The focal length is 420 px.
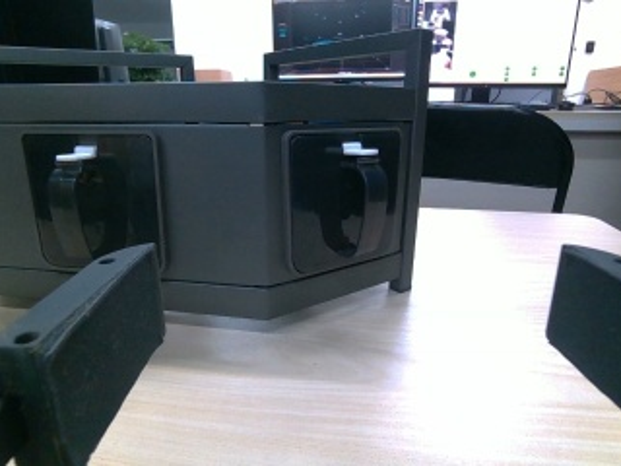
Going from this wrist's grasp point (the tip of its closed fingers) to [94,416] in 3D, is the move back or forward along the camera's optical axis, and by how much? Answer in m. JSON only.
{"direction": "back", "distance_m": 0.043}

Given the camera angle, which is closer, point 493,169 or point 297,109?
point 297,109

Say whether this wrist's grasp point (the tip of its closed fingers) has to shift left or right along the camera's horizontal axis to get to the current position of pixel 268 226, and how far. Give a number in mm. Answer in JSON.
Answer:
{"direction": "left", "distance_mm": 34}

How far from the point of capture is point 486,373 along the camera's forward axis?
22.6cm

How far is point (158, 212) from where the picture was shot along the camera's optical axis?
0.25m

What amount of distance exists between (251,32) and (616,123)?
3.03 m

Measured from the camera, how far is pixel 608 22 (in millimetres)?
2912

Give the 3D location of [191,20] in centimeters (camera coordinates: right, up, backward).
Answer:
(-105.9, 189.0, -374.7)

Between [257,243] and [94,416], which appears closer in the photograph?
[94,416]

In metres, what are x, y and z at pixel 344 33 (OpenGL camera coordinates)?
(0.147, 0.860, -1.818)

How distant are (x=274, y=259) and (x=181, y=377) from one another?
0.262 ft

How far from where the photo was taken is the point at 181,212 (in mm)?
250

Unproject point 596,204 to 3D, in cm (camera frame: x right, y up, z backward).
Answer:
(102.0, 10.1, -148.3)

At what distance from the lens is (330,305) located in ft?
1.01

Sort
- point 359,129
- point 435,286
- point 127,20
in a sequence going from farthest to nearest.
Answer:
point 127,20, point 435,286, point 359,129

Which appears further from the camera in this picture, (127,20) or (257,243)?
(127,20)

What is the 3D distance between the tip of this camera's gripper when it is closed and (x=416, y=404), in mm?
123

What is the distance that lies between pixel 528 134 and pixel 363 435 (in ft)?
2.81

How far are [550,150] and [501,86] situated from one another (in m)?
0.99

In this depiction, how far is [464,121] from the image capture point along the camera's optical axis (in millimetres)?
922

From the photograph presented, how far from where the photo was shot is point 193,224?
24.9cm

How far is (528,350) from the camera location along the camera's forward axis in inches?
9.81

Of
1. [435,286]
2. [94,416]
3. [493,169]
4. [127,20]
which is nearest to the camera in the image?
[94,416]

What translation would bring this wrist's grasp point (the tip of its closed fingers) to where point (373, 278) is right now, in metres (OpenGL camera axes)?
(0.035, -0.026, -0.191)

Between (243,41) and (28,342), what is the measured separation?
13.164ft

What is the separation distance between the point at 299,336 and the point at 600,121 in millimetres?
1568

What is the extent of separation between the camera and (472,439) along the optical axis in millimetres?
178
